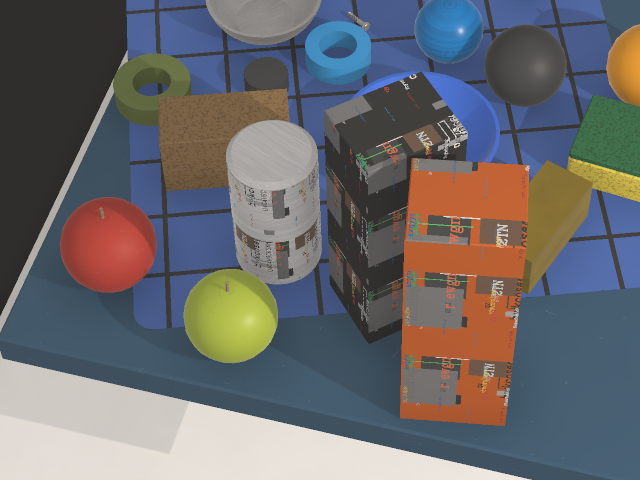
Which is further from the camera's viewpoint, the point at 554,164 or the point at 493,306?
the point at 554,164

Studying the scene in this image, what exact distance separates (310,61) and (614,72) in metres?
0.250

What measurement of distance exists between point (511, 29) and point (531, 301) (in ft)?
0.765

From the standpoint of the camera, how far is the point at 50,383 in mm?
2007

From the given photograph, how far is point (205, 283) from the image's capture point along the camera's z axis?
1.201 metres

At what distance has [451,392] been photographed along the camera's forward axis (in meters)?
1.162

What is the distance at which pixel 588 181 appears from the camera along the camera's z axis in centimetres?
127.2

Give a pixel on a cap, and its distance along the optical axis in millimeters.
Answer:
[266, 75], 1379 millimeters

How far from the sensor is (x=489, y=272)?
41.18 inches

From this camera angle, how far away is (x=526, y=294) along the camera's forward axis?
4.133 ft

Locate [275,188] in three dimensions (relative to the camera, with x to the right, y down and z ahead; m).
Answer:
(-0.031, -0.036, 1.176)

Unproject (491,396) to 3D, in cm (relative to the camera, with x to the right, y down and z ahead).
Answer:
(11.9, 10.9, 116.1)

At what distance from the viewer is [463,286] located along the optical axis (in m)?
1.061

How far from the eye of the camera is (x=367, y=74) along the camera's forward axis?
1401mm

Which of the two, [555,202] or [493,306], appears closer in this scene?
[493,306]

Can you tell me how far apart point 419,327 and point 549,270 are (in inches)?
8.08

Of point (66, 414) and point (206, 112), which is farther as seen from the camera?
point (66, 414)

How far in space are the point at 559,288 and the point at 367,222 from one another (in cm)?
21.3
